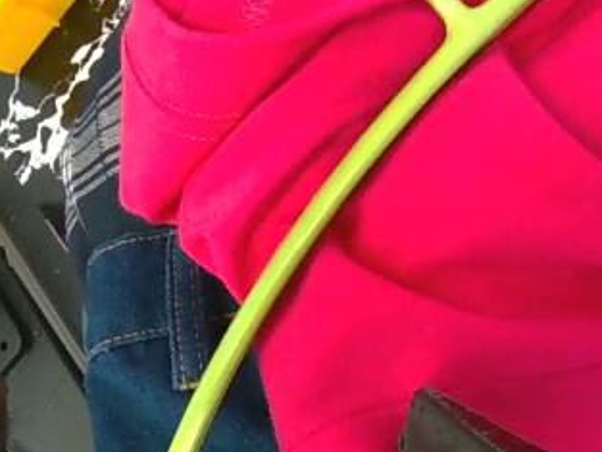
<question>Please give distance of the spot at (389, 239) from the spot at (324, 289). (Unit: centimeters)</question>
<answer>approximately 2 cm</answer>
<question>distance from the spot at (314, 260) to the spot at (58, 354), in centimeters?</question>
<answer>approximately 30 cm</answer>
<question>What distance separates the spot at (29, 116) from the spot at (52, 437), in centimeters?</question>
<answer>approximately 20 cm</answer>
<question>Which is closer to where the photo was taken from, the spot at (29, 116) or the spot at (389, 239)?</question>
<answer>the spot at (389, 239)</answer>
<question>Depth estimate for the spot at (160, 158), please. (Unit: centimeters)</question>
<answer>approximately 18 cm</answer>
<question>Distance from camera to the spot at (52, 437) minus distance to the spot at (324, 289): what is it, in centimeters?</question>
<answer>approximately 25 cm</answer>
